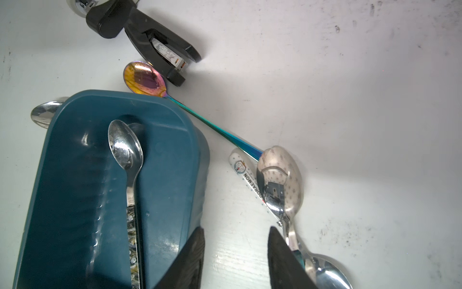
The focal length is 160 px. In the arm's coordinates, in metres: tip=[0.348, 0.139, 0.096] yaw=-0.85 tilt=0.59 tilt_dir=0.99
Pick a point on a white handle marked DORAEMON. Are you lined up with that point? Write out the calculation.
White handle marked DORAEMON: pixel (246, 175)
Where the gripper would land: (245, 201)
Error right in the picture ≈ 0.002 m
Error up in the picture ≈ 0.026 m
Picture right, in the arm's axes = (cos(yaw), sin(yaw)) = (cos(-0.85), sin(-0.85)) = (0.660, -0.751)
Picture up, in the arm's axes = (-sin(yaw), cos(yaw)) = (0.751, 0.660)
Move = error right · picture right + error up · picture up = 0.002 · (0.660, -0.751) + 0.026 · (0.751, 0.660) = (0.021, 0.016) m
Goal = tip + move = (0.348, 0.139) + (0.021, 0.016) = (0.369, 0.155) m
Length of the move = √(0.021² + 0.016²) = 0.026 m
Lined up (within 0.02 m)? 0.026 ≥ 0.02, so no
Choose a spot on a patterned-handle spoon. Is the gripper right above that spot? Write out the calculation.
Patterned-handle spoon: pixel (127, 155)
Where the gripper would land: (245, 201)
Error right in the picture ≈ -0.141 m
Error up in the picture ≈ 0.047 m
Picture right, in the arm's axes = (cos(yaw), sin(yaw)) = (cos(-0.85), sin(-0.85)) = (0.660, -0.751)
Picture up, in the arm's axes = (-sin(yaw), cos(yaw)) = (0.751, 0.660)
Move = error right · picture right + error up · picture up = -0.141 · (0.660, -0.751) + 0.047 · (0.751, 0.660) = (-0.058, 0.137) m
Goal = tip + move = (0.348, 0.139) + (-0.058, 0.137) = (0.290, 0.276) m
Length of the move = √((-0.058)² + 0.137²) = 0.149 m
Lined up (within 0.02 m)? 0.149 ≥ 0.02, so no
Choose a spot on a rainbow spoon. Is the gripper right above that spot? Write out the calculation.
Rainbow spoon: pixel (144, 78)
Where the gripper would land: (245, 201)
Error right in the picture ≈ -0.124 m
Error up in the picture ≈ 0.136 m
Picture right, in the arm's axes = (cos(yaw), sin(yaw)) = (cos(-0.85), sin(-0.85)) = (0.660, -0.751)
Picture up, in the arm's axes = (-sin(yaw), cos(yaw)) = (0.751, 0.660)
Move = error right · picture right + error up · picture up = -0.124 · (0.660, -0.751) + 0.136 · (0.751, 0.660) = (0.020, 0.183) m
Goal = tip + move = (0.348, 0.139) + (0.020, 0.183) = (0.368, 0.322) m
Length of the move = √(0.020² + 0.183²) = 0.184 m
Lined up (within 0.02 m)? 0.184 ≥ 0.02, so no
